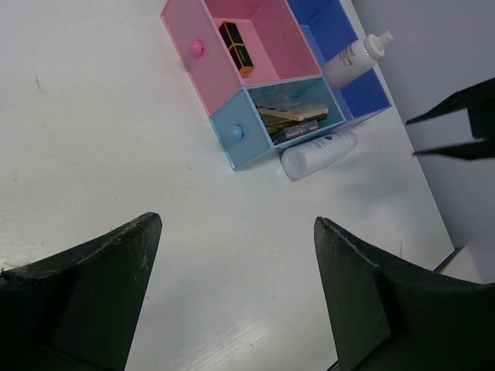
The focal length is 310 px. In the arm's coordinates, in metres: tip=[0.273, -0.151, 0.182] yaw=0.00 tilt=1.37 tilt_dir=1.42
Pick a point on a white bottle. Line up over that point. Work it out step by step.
White bottle: pixel (356, 59)
Spot straight below the gripper: (131, 269)
Error right in the image ≈ 0.216 m
Error up in the image ≈ 0.288 m
Image right, in the arm's axes = (cos(yaw), sin(yaw)) = (cos(0.00), sin(0.00)) = (1.000, 0.000)
Image up, in the arm's axes = (-sin(yaw), cos(yaw)) = (0.000, 1.000)
Move = error right × image right + error up × image up = 0.216 × (1.000, 0.000) + 0.288 × (0.000, 1.000) = (0.216, 0.288) m
Goal = tip + move = (0.273, -0.151) + (0.216, 0.288) = (0.489, 0.137) m
Length of the move = √(0.216² + 0.288²) = 0.360 m
Lined up before moving (within 0.02 m)? 0.360 ≥ 0.02, so no
